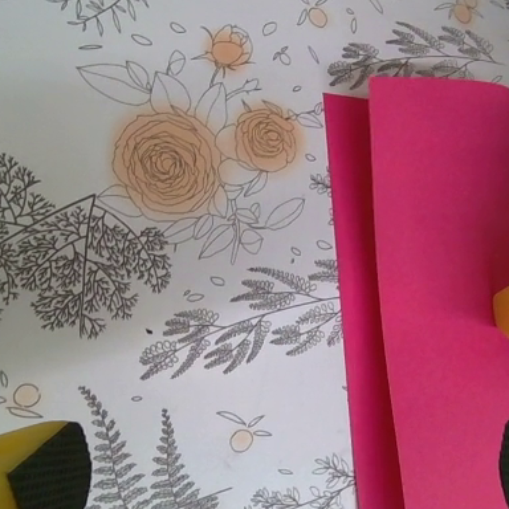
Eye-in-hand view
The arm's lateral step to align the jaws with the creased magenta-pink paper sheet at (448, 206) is 6.9 centimeters right.
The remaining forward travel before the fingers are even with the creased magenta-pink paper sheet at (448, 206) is 14.0 centimeters.
